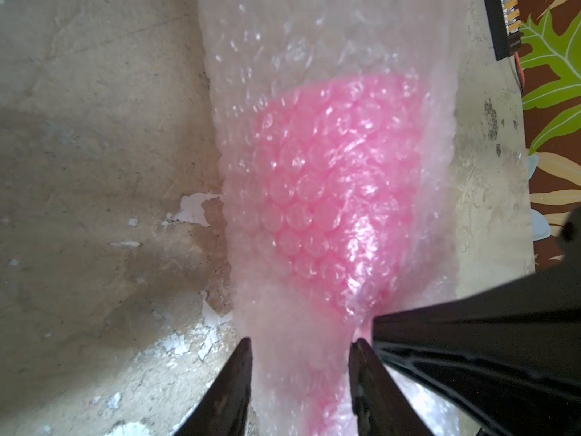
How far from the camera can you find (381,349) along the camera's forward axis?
3.60 inches

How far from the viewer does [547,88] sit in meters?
0.437

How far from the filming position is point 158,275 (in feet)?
0.397

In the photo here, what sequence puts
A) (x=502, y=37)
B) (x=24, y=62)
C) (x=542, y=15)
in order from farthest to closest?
(x=542, y=15) → (x=502, y=37) → (x=24, y=62)

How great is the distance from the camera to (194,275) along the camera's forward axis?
0.424 feet

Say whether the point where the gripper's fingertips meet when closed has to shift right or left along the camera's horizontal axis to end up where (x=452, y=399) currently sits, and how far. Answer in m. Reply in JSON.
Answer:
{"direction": "right", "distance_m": 0.056}

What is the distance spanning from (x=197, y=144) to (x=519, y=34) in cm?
52.7

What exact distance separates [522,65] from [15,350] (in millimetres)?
753

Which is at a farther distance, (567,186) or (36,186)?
(567,186)

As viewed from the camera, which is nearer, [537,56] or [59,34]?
[59,34]

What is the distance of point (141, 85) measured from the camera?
119mm

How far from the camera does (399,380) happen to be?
129 mm

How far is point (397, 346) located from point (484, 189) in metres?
0.342

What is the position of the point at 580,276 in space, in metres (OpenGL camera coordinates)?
(0.089, -0.017, -0.070)

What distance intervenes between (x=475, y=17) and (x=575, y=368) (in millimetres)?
438

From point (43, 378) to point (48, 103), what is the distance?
10.1 centimetres

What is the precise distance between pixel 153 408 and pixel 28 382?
4.8 centimetres

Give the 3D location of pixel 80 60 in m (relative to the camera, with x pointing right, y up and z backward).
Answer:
(-0.089, 0.063, -0.108)

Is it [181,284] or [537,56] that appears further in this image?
[537,56]

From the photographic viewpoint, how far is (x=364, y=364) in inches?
3.13

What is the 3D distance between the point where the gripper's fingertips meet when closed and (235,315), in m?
0.057

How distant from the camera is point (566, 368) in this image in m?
0.058

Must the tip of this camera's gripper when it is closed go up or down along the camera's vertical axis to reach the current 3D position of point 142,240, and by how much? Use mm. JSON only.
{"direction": "up", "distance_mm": 40}

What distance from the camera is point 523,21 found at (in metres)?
0.451

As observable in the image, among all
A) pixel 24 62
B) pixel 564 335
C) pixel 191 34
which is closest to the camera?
pixel 564 335

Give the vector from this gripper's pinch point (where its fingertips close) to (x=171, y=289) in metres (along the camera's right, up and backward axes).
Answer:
(-0.064, 0.017, -0.028)

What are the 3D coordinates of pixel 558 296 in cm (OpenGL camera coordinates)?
(8.1, -2.2, -6.9)
